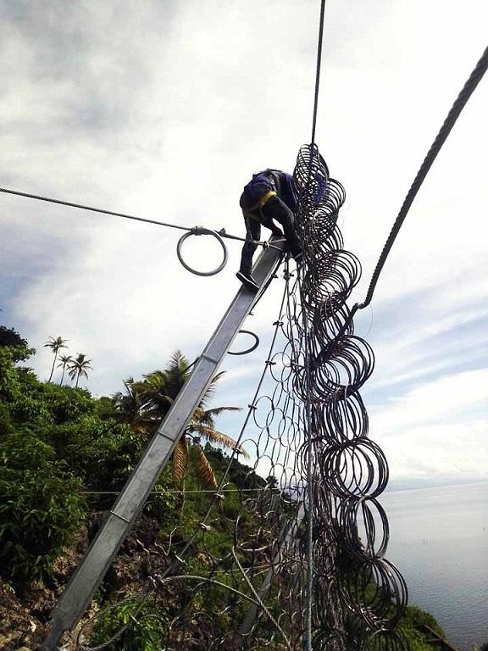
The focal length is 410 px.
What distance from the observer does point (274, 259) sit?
262 centimetres

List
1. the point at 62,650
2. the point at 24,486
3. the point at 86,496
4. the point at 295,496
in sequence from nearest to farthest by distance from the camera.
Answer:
1. the point at 62,650
2. the point at 295,496
3. the point at 24,486
4. the point at 86,496

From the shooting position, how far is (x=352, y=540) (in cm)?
174

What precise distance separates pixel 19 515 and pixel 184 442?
7429mm

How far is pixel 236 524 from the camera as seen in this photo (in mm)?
1928

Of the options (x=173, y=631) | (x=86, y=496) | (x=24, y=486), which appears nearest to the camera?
(x=173, y=631)

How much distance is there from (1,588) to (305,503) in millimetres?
6784

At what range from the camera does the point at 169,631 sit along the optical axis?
1739 millimetres

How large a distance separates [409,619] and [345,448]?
20.5 m

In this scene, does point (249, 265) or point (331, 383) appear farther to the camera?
point (249, 265)

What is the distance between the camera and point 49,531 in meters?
7.21

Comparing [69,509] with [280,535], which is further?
[69,509]

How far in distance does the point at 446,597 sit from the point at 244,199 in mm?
50478

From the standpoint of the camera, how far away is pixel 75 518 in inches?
309

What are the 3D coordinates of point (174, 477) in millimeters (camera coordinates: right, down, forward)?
(-2224, 4838, 13188)

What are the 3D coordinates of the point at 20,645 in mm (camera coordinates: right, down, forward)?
(-2585, 3704, 4801)

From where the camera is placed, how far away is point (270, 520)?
229cm

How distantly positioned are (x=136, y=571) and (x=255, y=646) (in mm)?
9400

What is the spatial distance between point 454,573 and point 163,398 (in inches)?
2059

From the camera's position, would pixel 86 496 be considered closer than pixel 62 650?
No

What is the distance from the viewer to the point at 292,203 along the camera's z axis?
3.07 metres

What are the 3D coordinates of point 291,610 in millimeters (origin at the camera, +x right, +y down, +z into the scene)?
(221, 1340, 1948)

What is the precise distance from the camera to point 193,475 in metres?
17.7
